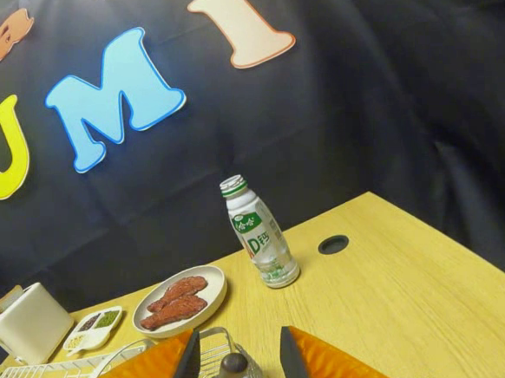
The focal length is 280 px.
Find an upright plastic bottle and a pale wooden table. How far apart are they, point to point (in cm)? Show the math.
Upright plastic bottle: pixel (262, 233), depth ~ 38.0 cm
Pale wooden table: pixel (416, 313), depth ~ 23.8 cm
Difference across the image ~ 17.7 cm
Depth difference = 38.0 - 23.8 = 14.2 cm
Total distance = sqrt(difference across the image**2 + depth difference**2) = sqrt(17.7**2 + 14.2**2) = 22.7 cm
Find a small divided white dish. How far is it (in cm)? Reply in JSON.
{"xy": [94, 329], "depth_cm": 51.7}
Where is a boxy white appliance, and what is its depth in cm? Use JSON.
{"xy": [28, 322], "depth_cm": 47.5}
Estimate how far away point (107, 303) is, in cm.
69.4
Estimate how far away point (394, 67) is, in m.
0.503
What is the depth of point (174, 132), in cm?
59.1
